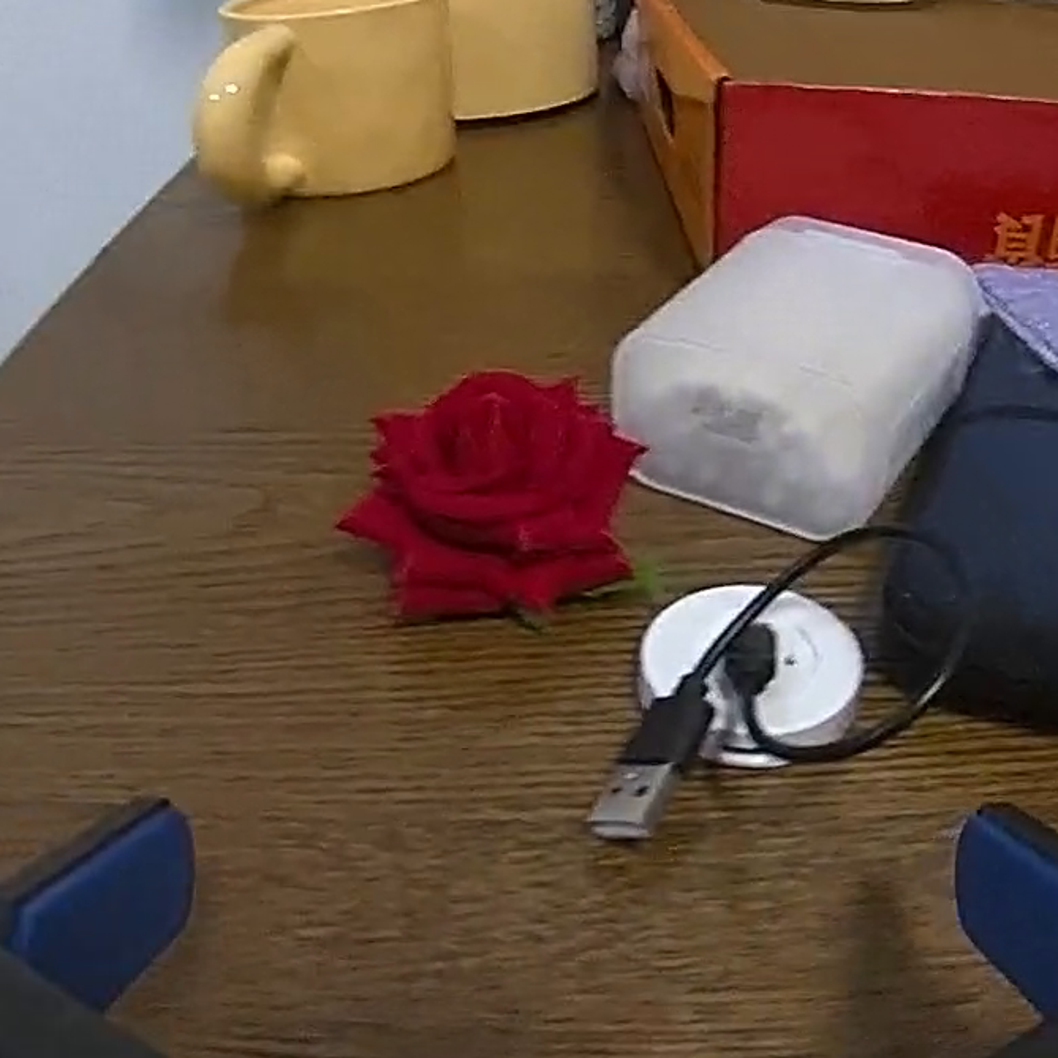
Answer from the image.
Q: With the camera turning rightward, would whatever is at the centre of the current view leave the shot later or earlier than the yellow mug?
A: later
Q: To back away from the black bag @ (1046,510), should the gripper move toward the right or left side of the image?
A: left
